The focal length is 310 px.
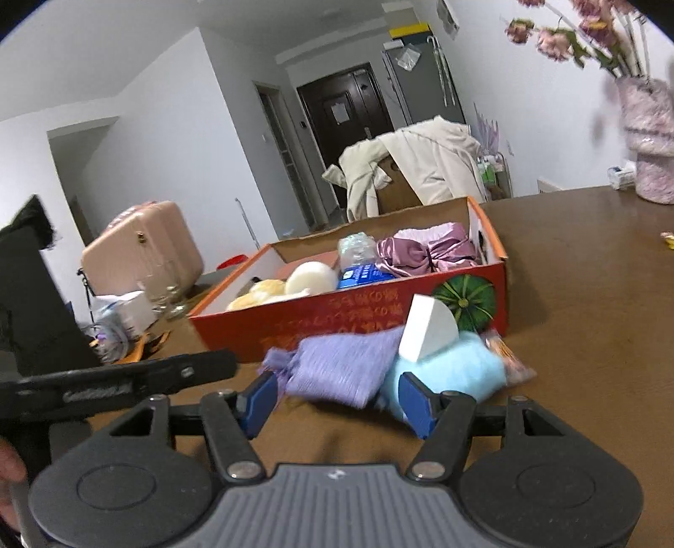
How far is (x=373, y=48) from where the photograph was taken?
3.338m

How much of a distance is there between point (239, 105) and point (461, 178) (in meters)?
2.549

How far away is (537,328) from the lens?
0.230m

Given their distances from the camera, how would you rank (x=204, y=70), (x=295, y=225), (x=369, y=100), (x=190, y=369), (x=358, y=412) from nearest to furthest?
(x=190, y=369) < (x=358, y=412) < (x=204, y=70) < (x=295, y=225) < (x=369, y=100)

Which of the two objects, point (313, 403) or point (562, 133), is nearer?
point (313, 403)

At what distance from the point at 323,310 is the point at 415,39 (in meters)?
3.066

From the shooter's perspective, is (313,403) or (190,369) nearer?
(190,369)

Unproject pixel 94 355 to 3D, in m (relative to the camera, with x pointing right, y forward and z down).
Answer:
(-0.454, 0.446, 0.094)

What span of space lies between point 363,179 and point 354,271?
2.614 feet

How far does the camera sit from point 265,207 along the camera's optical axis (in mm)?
2756

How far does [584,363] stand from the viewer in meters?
0.177

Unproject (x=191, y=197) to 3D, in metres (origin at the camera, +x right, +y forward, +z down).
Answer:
(-1.483, 2.792, -1.077)

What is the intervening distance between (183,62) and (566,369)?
11.283 feet

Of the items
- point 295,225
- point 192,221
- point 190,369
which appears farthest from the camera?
point 295,225

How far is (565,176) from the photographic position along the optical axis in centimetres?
87.7

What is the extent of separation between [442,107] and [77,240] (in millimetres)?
3502

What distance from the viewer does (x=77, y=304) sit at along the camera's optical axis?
1.982m

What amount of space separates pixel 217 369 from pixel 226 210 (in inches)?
117.32

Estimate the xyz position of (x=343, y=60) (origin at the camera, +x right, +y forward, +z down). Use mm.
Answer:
(66, 3523, -3534)

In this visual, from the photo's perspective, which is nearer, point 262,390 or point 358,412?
point 262,390

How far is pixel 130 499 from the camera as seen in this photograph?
38 mm

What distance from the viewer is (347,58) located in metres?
3.502

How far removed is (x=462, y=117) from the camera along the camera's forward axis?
2.332 metres
